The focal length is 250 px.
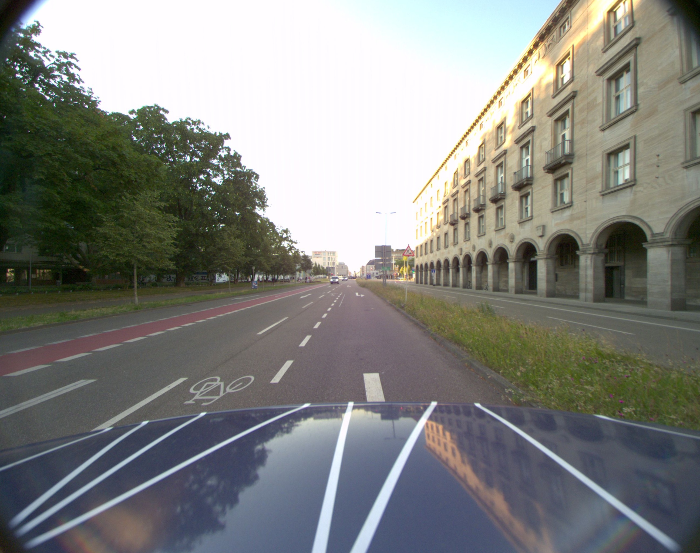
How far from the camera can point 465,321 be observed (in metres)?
7.10

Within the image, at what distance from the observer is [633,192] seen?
12.9m

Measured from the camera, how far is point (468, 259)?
108ft

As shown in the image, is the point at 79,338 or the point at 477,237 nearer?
the point at 79,338

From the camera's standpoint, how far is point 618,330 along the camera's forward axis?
825cm

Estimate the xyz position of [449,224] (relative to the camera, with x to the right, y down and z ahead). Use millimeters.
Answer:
(15145, -8415, 37872)

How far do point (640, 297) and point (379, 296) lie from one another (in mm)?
16454

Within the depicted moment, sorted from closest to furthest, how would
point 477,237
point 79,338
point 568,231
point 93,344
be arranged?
point 93,344, point 79,338, point 568,231, point 477,237

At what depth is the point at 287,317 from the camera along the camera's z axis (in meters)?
10.6

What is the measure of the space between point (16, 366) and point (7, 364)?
1.66ft

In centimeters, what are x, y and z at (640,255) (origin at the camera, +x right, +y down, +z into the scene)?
(1830, -148, 1557)

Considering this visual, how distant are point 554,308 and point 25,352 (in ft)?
70.7

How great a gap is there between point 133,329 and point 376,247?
23808mm

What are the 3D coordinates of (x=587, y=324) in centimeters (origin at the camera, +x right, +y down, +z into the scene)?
(899, 170, 937)

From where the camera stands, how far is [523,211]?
846 inches

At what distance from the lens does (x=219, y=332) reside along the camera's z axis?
7.80 meters

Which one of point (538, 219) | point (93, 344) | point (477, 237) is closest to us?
point (93, 344)

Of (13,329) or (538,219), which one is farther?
(538,219)

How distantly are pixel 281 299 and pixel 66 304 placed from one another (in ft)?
39.5

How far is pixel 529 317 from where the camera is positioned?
34.3ft

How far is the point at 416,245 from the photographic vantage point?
2314 inches

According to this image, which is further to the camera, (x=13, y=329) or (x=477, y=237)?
(x=477, y=237)

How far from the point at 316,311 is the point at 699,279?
789 inches
